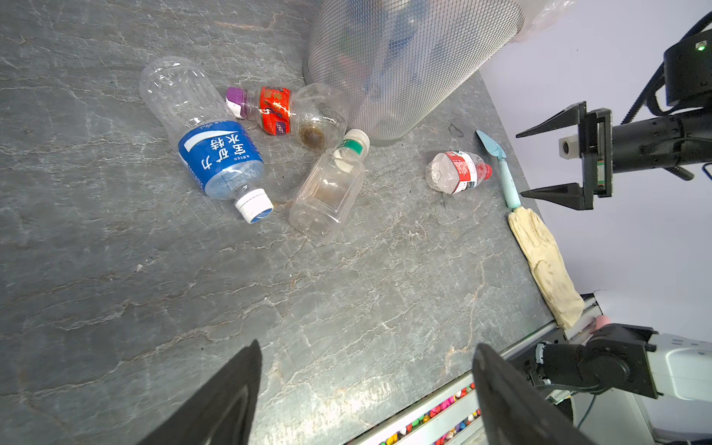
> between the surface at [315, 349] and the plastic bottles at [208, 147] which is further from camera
the surface at [315, 349]
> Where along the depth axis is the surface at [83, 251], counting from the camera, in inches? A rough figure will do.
8 inches
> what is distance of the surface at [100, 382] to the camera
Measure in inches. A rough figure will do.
8 inches
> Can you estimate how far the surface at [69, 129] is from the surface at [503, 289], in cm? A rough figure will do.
61 centimetres
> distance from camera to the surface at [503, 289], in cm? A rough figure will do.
46 centimetres
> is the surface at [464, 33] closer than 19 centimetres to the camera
no
